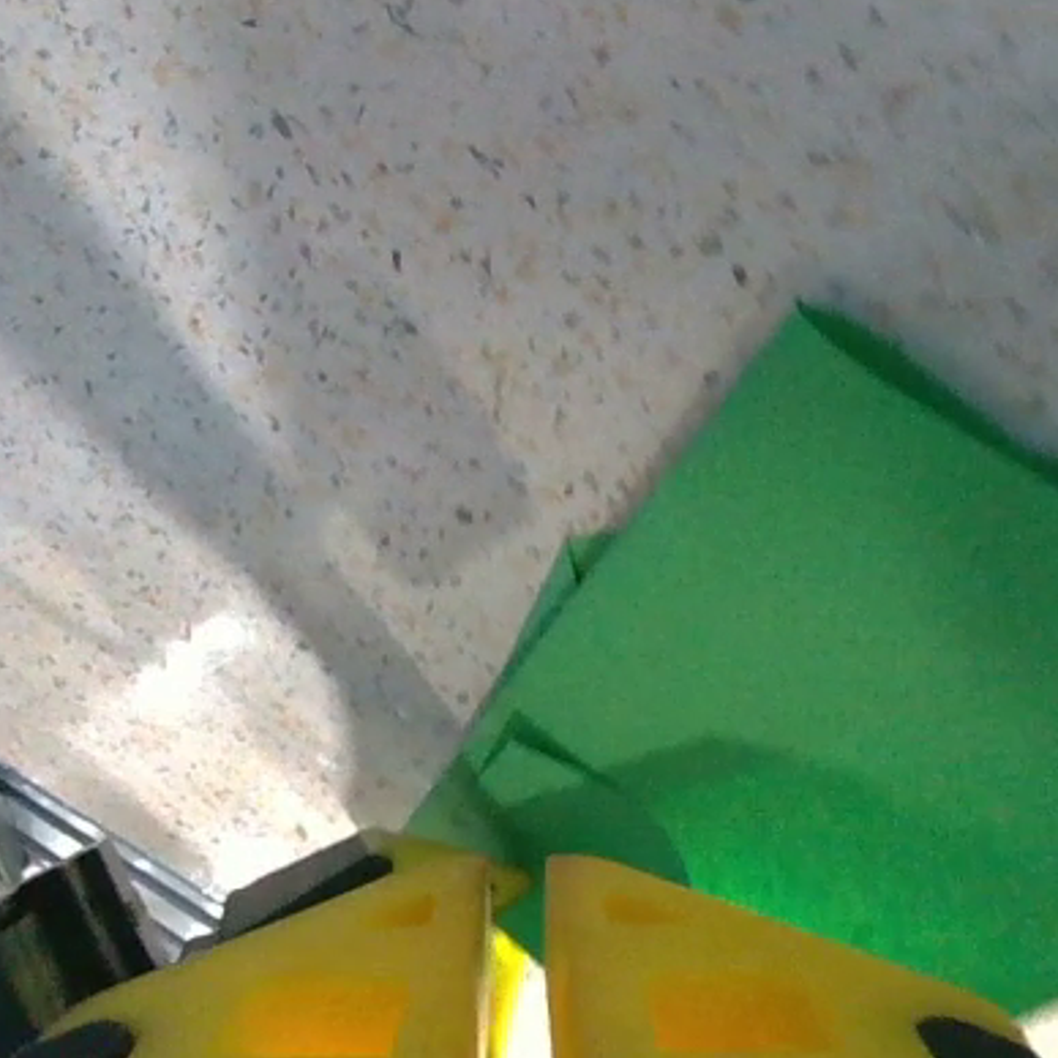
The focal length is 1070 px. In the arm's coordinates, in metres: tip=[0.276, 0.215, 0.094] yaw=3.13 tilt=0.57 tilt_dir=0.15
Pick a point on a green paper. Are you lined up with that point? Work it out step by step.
Green paper: pixel (912, 685)
Where the gripper would land: (817, 500)
Offset right in the picture ≈ 0.018 m
Offset up in the picture ≈ -0.026 m
Picture right, in the arm's axes = (cos(yaw), sin(yaw)) = (cos(3.13), sin(3.13)) = (-1.000, 0.012)
Picture up, in the arm's axes = (-sin(yaw), cos(yaw)) = (-0.012, -1.000)
Move = offset right × picture right + offset up × picture up = 0.018 × (-1.000, 0.012) + (-0.026) × (-0.012, -1.000) = (-0.018, 0.026) m
Goal = tip + move = (0.276, 0.215) + (-0.018, 0.026) = (0.258, 0.241) m
Length of the move = √((-0.018)² + 0.026²) = 0.032 m
Lined up (within 0.02 m)? 0.032 ≥ 0.02, so no
